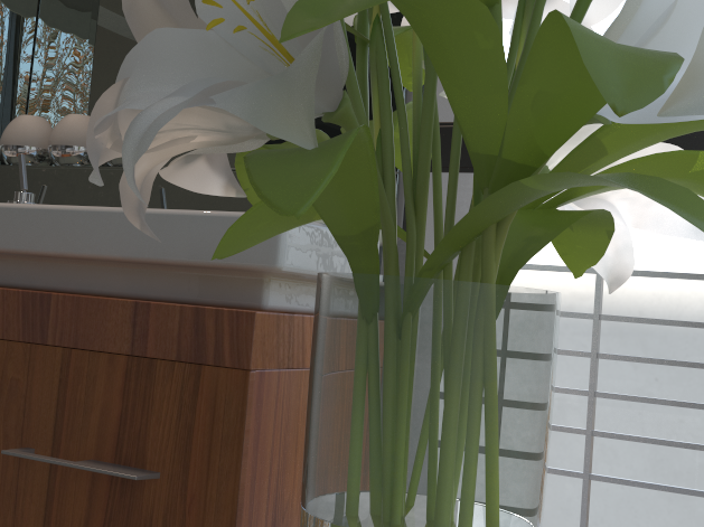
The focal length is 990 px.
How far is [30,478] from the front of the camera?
1.57 m

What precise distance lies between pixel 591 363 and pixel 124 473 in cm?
627

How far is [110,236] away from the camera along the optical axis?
1.61m

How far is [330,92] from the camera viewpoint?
0.52 m

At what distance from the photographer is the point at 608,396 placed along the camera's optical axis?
23.1 feet

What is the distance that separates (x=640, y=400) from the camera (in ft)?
22.4

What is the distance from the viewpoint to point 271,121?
434 millimetres

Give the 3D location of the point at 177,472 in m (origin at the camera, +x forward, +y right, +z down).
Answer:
(1.45, -0.25, 0.30)

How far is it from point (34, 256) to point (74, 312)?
0.78 feet

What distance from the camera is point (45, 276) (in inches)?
68.1

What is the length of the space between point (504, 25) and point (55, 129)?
2361 millimetres

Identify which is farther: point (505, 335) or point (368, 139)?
point (505, 335)

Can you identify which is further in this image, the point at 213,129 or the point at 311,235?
the point at 311,235

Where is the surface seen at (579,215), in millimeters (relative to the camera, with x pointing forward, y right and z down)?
(611, 139, -30)

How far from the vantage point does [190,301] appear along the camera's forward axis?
5.23 feet

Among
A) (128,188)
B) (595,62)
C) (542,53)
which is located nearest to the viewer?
(595,62)

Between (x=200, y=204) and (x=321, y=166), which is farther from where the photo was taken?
(x=200, y=204)

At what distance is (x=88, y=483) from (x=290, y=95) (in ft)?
3.97

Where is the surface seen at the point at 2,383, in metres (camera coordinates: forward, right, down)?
(1.61, -0.57, 0.19)

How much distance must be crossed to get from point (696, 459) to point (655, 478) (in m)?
0.21

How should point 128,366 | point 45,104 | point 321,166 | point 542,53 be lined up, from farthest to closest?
point 45,104
point 128,366
point 542,53
point 321,166

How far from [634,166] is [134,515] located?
1.06 metres

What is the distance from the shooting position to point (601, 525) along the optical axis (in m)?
3.79
